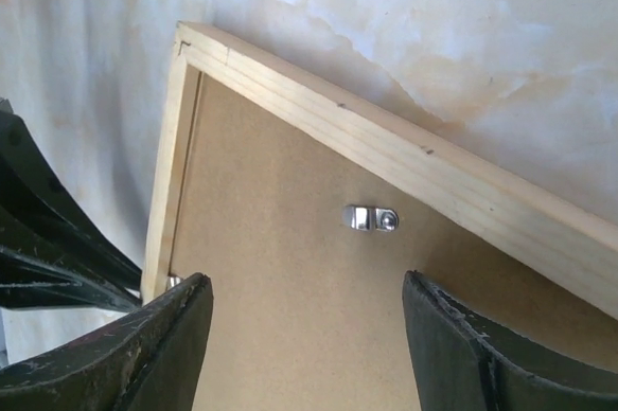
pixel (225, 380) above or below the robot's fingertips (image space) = below
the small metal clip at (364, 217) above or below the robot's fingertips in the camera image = above
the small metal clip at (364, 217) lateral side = right
